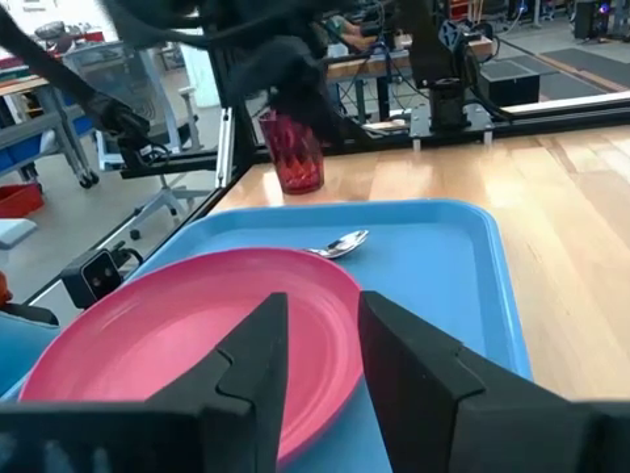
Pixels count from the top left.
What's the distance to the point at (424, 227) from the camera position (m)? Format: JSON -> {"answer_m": 0.463}
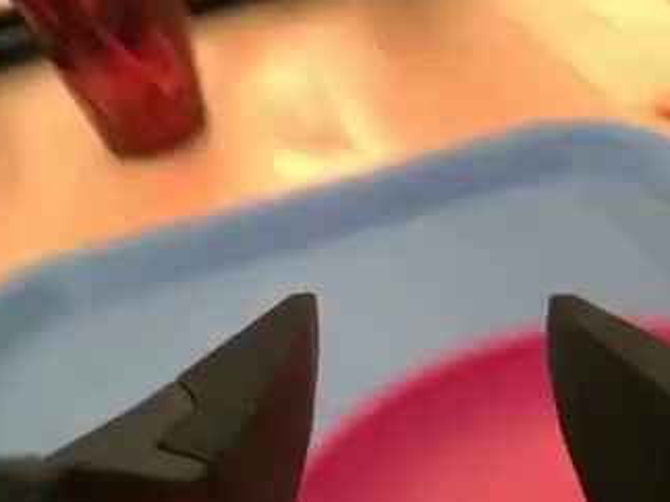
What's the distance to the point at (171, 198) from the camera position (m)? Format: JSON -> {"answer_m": 0.369}
